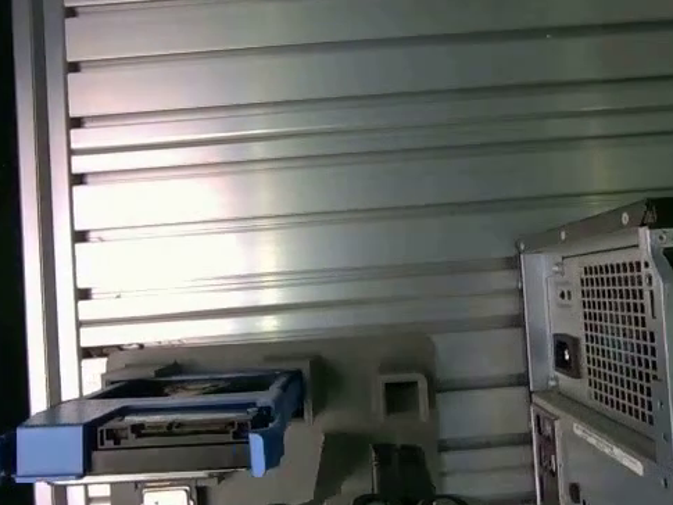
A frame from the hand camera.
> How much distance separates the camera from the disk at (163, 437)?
The camera is 9 in from the disk at (163, 437).
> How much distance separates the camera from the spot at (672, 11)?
The camera is 15 in from the spot at (672, 11).
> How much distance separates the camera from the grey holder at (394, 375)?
The camera is 13 in from the grey holder at (394, 375).
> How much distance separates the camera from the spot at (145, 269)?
The camera is 15 in from the spot at (145, 269).
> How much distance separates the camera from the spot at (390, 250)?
The camera is 15 in from the spot at (390, 250).
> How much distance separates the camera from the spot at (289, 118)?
The camera is 15 in from the spot at (289, 118).
